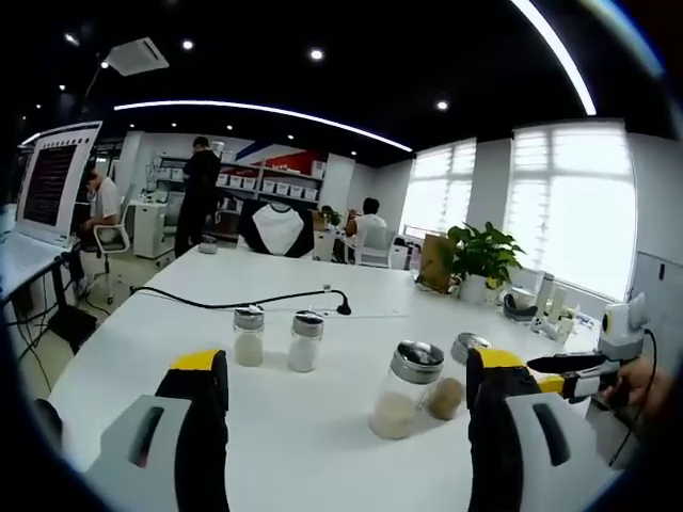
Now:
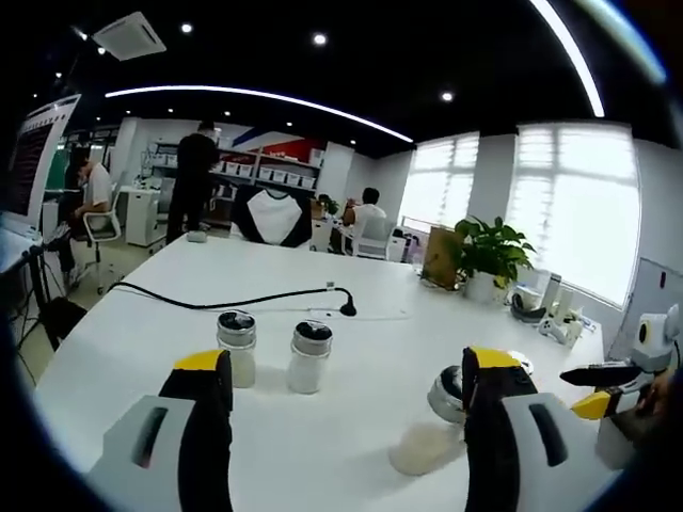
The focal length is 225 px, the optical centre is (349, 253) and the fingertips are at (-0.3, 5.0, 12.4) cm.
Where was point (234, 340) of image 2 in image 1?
[247, 325]
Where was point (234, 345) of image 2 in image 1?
[246, 328]
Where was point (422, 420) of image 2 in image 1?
[391, 390]
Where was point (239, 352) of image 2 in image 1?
[248, 335]
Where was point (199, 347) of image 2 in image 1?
[208, 341]
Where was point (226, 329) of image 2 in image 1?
[241, 316]
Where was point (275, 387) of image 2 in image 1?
[279, 365]
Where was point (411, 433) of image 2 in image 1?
[383, 402]
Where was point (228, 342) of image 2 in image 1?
[242, 327]
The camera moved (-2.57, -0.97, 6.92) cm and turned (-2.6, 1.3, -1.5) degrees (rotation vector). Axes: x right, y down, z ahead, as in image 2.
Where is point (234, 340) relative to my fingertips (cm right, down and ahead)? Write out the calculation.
Match in image 1: (247, 325)
Lens distortion: too large to triangulate
Depth ≈ 19.5 cm
Right of the camera ≈ -11.8 cm
Down from the camera ≈ 8.9 cm
Offset = (right, down, depth) − fingertips = (-11.8, 8.9, 19.5) − (-0.3, 5.0, 12.4) = (-11.5, 3.9, 7.1) cm
Between the fingers? no
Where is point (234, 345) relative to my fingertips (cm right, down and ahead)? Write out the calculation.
Match in image 1: (246, 328)
Lens distortion: too large to triangulate
Depth ≈ 19.5 cm
Right of the camera ≈ -11.8 cm
Down from the camera ≈ 9.4 cm
Offset = (right, down, depth) − fingertips = (-11.8, 9.4, 19.5) − (-0.3, 5.0, 12.4) = (-11.5, 4.4, 7.1) cm
Between the fingers? no
